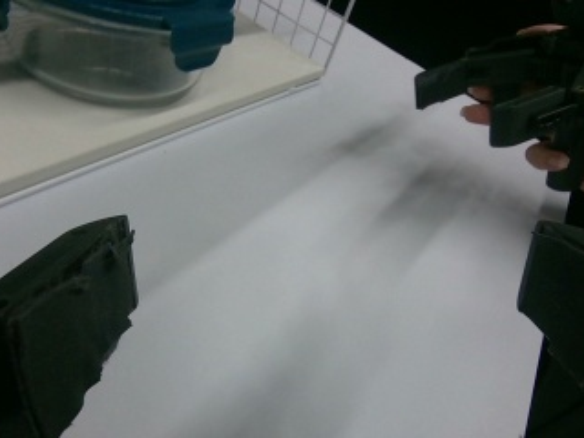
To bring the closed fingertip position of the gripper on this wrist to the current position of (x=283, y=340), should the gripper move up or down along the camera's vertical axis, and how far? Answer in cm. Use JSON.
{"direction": "down", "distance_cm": 5.2}

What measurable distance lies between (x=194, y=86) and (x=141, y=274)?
0.164 metres

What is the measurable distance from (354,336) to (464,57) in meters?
0.215

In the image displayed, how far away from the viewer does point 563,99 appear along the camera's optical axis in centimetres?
21.1

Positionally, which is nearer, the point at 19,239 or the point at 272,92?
the point at 19,239

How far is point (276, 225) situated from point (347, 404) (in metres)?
0.110

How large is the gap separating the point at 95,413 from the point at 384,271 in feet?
0.566

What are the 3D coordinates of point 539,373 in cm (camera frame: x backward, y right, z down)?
(-23.4, 14.7, 9.2)

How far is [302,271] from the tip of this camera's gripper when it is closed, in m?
0.118

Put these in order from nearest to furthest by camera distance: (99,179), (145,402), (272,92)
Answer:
(145,402) < (99,179) < (272,92)

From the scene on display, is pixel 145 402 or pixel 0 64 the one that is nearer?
pixel 145 402

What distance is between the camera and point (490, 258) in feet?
0.972

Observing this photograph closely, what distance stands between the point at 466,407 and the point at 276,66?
307 millimetres

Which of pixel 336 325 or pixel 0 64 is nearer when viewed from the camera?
pixel 336 325

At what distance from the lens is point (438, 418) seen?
7.63 inches

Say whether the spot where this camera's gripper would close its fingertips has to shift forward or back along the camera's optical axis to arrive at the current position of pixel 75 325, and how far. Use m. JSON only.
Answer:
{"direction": "back", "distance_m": 0.050}

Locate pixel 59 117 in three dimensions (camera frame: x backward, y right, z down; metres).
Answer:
(-0.230, -0.136, -0.059)

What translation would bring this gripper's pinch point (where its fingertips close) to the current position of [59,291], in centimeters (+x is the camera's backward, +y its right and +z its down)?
(5.5, -4.4, 0.3)

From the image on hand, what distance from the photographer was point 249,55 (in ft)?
1.194

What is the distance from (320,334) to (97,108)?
0.192m

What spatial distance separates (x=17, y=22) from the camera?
8.64 inches

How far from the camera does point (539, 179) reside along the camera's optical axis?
41.8cm

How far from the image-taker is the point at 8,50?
256mm

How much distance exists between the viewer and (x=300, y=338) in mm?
200

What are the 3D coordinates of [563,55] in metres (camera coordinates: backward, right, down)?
(-0.253, 0.174, -0.105)

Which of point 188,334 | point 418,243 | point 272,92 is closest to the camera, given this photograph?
point 188,334

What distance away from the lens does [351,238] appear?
0.860ft
